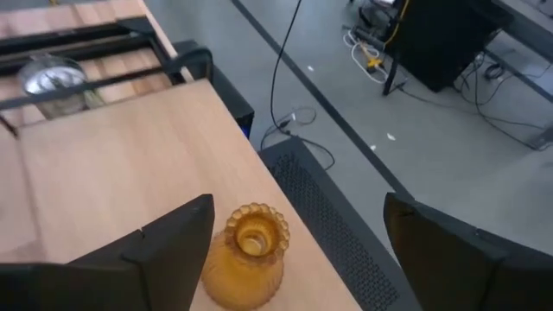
The camera is separated from the point at (537, 117) by 6.9 ft.
The estimated depth of the amber-orange bell-shaped candle stick holder seen at (249, 257) from the camera is 0.6 ft.
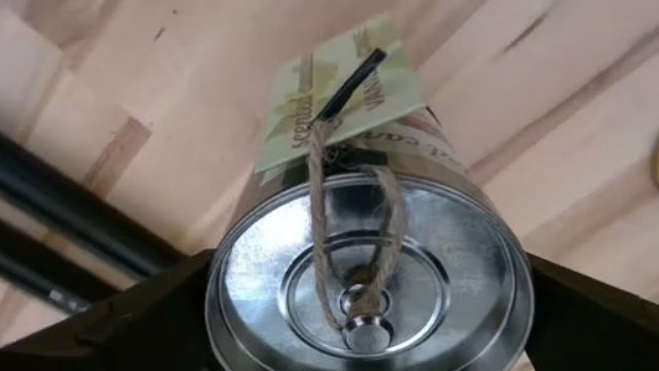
The camera is separated from the gripped tin seen at (367, 289) by 0.3 ft.
The estimated depth of the point at (637, 138) from the camera is 0.6 ft.
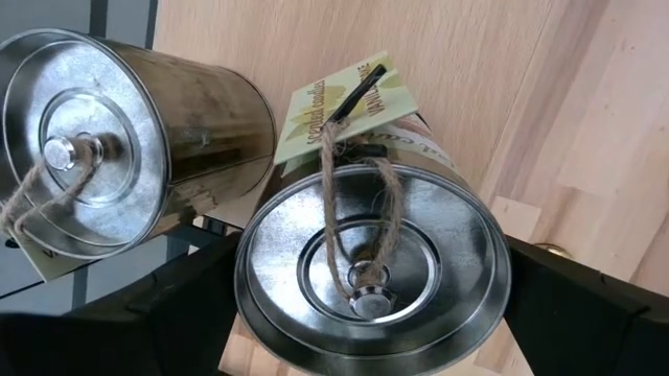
The camera is separated from the silvery candle stick holder seen at (372, 273) by 0.3 ft.
The estimated depth of the point at (245, 217) from the camera is 0.7 ft.
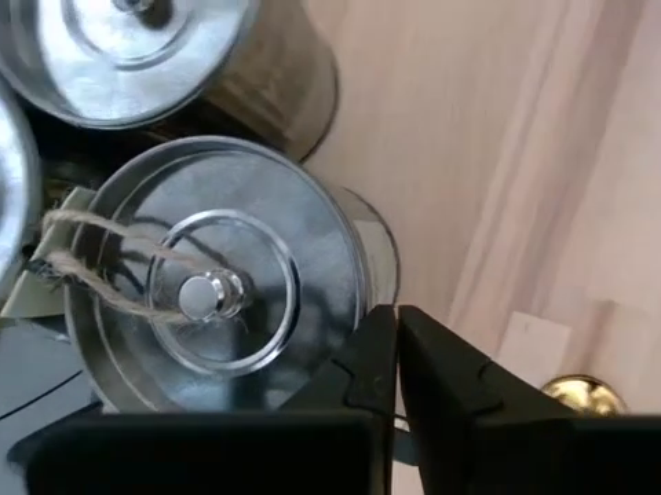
The camera is separated from the silvery holders seen at (222, 281) by 0.4 ft.
The estimated depth of the point at (207, 54) from the camera is 0.3 ft.
